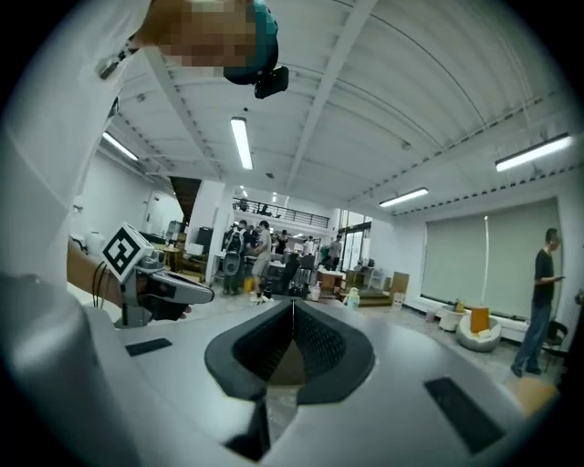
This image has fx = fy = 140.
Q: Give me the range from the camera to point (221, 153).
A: approximately 253.6 centimeters
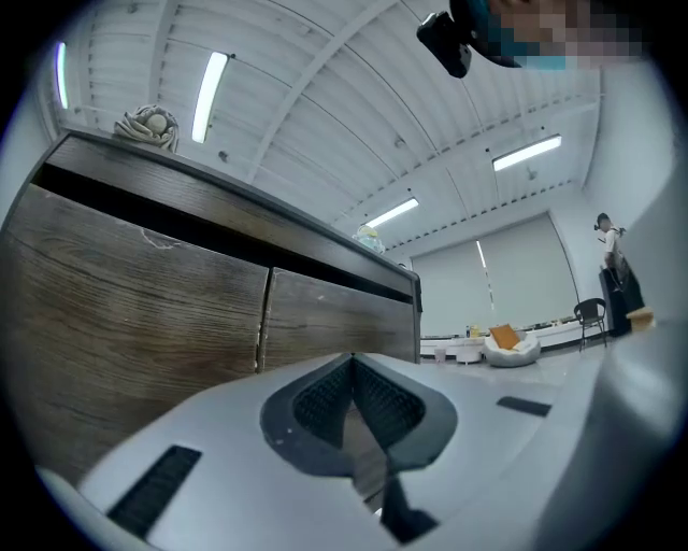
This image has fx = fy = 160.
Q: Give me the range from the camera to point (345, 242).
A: approximately 28.1 centimeters
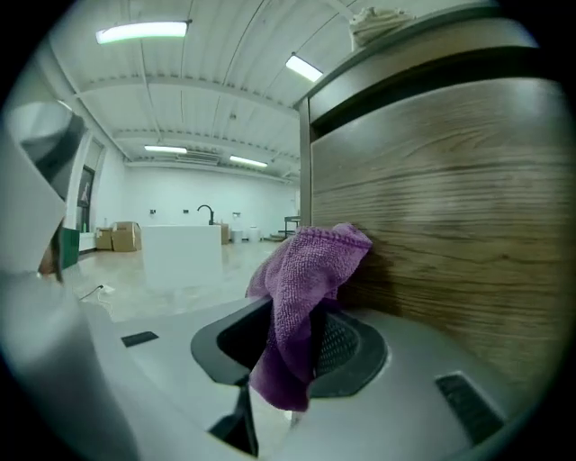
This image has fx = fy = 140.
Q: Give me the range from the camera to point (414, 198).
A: approximately 6.9 centimeters
